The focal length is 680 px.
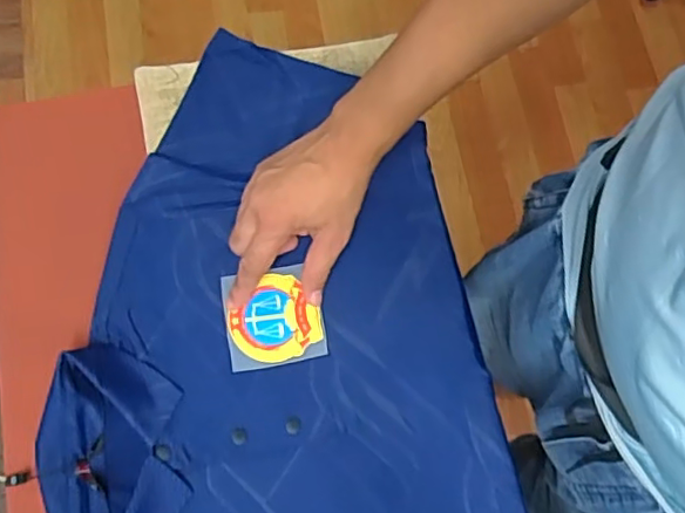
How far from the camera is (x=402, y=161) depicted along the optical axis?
24.27 inches

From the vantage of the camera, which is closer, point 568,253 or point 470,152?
point 568,253

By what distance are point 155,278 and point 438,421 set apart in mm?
267

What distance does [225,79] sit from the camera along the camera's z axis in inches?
25.27

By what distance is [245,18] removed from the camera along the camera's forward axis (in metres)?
1.583

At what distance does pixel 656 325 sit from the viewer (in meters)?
0.335

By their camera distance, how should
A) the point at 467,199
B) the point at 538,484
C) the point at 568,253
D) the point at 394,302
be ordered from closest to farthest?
the point at 568,253 → the point at 394,302 → the point at 538,484 → the point at 467,199

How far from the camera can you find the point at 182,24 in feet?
5.181

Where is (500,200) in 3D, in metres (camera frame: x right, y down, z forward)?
(0.344, -0.122, 1.504)

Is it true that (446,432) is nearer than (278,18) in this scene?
Yes

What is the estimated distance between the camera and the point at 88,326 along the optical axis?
585mm

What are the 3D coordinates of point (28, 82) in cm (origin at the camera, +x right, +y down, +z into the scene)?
(-73.3, -40.6, 154.4)

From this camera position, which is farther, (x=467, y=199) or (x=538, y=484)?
(x=467, y=199)

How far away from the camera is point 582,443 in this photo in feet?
1.639

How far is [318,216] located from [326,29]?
1230mm

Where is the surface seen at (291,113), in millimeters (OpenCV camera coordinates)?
(-48, -135, 634)

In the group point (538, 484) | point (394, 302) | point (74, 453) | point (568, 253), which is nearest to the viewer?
point (568, 253)

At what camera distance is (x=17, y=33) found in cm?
153.2

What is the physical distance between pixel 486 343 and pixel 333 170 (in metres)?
0.388

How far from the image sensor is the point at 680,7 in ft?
5.340

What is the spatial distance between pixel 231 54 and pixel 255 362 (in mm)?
296

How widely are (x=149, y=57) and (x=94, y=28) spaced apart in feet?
0.453

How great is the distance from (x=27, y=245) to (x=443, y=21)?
41.3 cm
